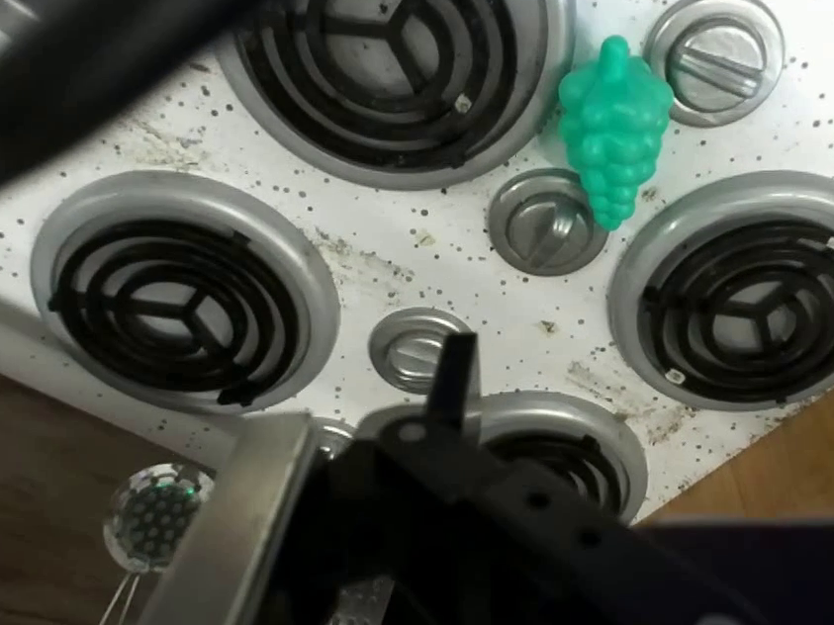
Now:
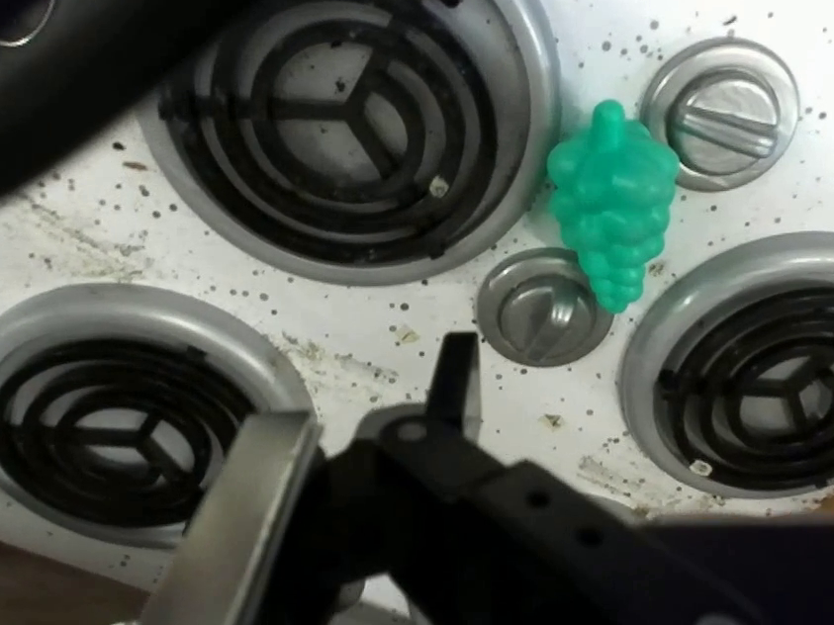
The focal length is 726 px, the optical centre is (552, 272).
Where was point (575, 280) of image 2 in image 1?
[576, 198]
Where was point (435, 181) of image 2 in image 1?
[460, 98]
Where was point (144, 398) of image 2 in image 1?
[193, 274]
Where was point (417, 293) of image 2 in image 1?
[436, 200]
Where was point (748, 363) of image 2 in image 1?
[723, 284]
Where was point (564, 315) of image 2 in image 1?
[564, 228]
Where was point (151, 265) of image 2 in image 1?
[206, 158]
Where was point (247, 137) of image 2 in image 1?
[301, 48]
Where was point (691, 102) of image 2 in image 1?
[688, 44]
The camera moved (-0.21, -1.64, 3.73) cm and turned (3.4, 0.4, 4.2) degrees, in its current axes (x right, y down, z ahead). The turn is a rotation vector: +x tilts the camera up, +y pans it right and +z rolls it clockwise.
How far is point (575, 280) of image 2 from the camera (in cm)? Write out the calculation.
In image 1: (576, 198)
Lens distortion: small
With the camera's turn undone = (576, 198) rotated by (-3.4, -0.4, -4.2) degrees = (567, 240)
Shift in y = 240 − 280 = -40 px
Pixels from centre = 240 − 272 = -32 px
Depth = (focal length × move down − pixels from centre × move ahead) / shift = (726 × (-1.64) − (-32) × 3.73) / (-40) = (-1190.64 − (-119.36)) / (-40) = -1071.28 / (-40) = 26.8 cm
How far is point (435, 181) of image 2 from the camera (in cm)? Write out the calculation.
In image 1: (460, 98)
Lens distortion: small
With the camera's turn undone = (460, 98) rotated by (-3.4, -0.4, -4.2) degrees = (445, 150)
Shift in y = 150 − 181 = -31 px
Pixels from centre = 150 − 272 = -122 px
Depth = (focal length × move down − pixels from centre × move ahead) / shift = (726 × (-1.64) − (-122) × 3.73) / (-31) = (-1190.64 − (-455.06)) / (-31) = -735.58 / (-31) = 23.7 cm
